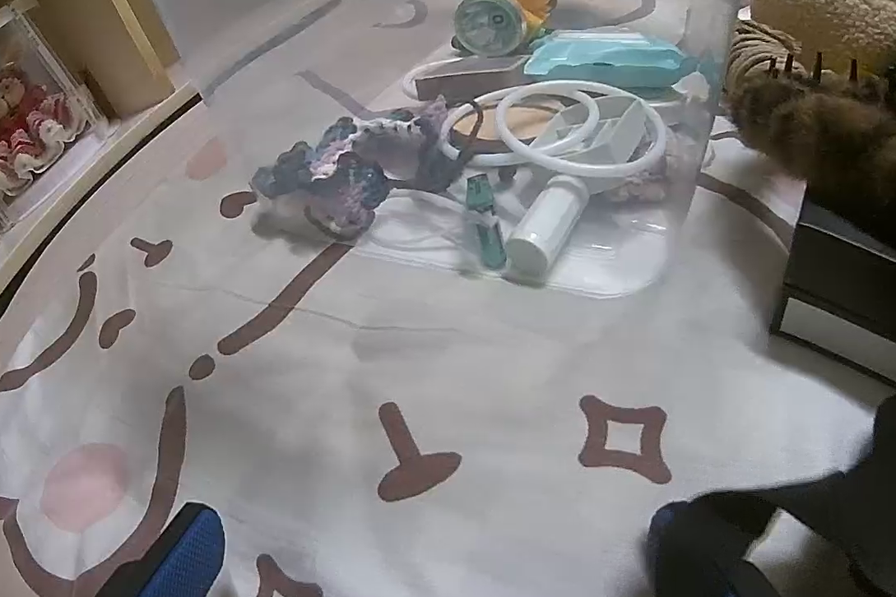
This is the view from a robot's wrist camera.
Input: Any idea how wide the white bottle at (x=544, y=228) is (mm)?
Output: 20 mm
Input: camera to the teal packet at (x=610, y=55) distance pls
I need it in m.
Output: 0.240 m
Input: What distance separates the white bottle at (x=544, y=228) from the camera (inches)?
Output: 7.5 in
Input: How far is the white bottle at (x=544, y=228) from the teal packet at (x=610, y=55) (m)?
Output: 0.148 m
